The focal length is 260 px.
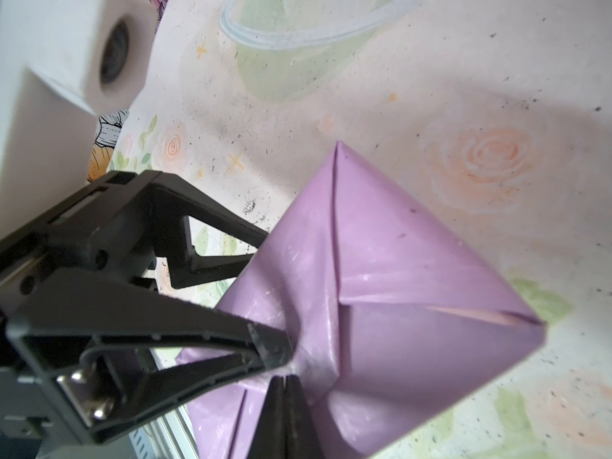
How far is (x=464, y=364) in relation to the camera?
0.233ft

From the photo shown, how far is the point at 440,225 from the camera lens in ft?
0.270

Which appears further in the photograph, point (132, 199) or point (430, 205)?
point (430, 205)

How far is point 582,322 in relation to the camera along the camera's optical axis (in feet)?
0.522

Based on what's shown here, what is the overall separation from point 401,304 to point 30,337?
101 millimetres

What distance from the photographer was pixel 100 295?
7.1 cm

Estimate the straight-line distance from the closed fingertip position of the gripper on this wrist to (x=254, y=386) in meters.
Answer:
0.015

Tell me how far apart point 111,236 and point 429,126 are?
221 millimetres

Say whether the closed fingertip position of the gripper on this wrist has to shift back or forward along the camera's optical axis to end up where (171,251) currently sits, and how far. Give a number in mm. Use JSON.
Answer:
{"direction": "forward", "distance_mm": 51}

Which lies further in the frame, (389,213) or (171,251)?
(171,251)

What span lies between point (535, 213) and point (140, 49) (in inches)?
8.79

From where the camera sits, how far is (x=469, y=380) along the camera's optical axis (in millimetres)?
71

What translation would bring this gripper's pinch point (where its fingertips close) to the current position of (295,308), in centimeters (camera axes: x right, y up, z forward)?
(0.5, 2.7, 0.4)

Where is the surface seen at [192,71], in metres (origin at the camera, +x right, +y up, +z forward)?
(-0.167, 0.216, 0.375)

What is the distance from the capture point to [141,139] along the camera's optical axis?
42.5cm

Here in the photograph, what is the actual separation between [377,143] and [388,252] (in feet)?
0.554

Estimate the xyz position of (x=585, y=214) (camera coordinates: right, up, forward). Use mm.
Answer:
(162, 8, 166)

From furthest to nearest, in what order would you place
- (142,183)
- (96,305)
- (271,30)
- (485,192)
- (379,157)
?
(271,30) → (379,157) → (485,192) → (142,183) → (96,305)

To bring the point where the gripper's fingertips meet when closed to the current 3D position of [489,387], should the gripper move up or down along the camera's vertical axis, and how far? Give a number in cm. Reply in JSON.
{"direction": "down", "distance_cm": 4.1}

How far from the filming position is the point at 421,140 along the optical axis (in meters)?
0.213

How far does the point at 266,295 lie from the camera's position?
10.4cm

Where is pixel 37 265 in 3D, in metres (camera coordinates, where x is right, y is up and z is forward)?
(-0.092, -0.011, 0.079)

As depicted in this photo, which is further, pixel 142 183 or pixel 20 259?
pixel 142 183

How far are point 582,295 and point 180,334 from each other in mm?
215

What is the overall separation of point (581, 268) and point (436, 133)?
0.117 meters

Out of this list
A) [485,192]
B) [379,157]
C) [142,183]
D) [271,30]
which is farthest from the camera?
[271,30]

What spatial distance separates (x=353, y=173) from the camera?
0.314 feet
